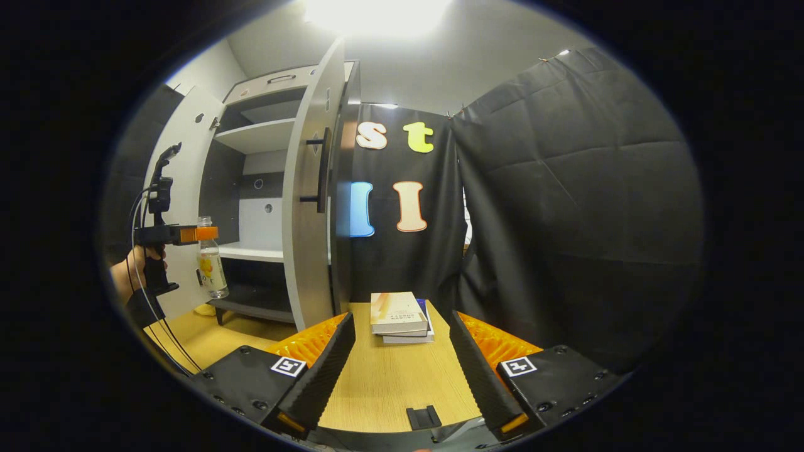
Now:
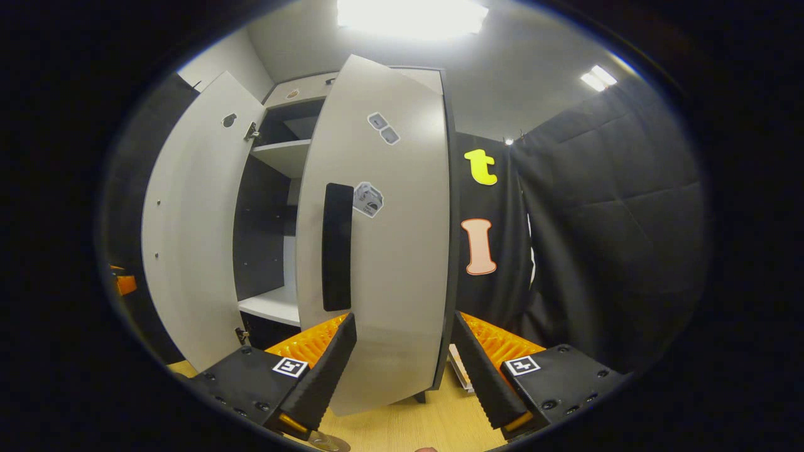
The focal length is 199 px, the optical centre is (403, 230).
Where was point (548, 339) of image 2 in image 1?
[483, 300]
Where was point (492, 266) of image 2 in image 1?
[423, 224]
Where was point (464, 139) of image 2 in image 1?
[406, 113]
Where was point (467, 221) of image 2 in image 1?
[397, 183]
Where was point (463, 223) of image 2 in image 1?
[394, 185]
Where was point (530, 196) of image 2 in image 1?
[463, 161]
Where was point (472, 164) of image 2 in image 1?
[410, 135]
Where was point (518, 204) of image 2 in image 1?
[453, 169]
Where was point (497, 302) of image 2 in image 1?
[432, 260]
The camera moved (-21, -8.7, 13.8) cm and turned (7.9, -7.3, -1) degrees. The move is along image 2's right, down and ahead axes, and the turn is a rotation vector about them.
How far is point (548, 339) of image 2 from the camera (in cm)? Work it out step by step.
Same point in image 1: (483, 300)
Lens distortion: too large to triangulate
Estimated depth ≈ 66.7 cm
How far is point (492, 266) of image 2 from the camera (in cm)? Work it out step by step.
Same point in image 1: (423, 224)
Lens distortion: too large to triangulate
Estimated depth ≈ 94.8 cm
